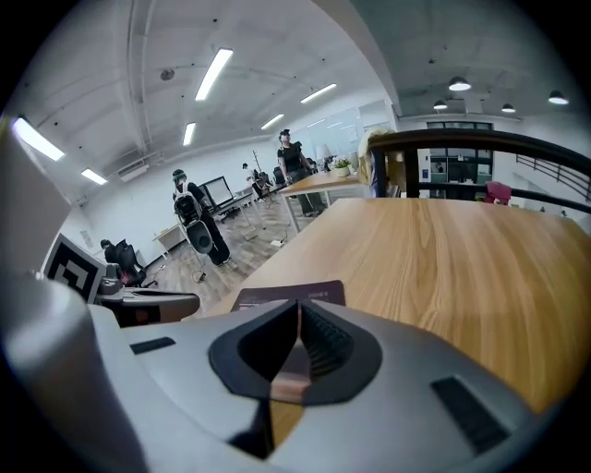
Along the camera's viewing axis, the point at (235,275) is 163 centimetres out.
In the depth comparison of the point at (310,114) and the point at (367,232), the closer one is the point at (367,232).
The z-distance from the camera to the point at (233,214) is 486 centimetres.
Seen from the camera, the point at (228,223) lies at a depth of 411 centimetres.
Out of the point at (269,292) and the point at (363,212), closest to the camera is the point at (269,292).
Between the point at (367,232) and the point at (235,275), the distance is 172 centimetres.
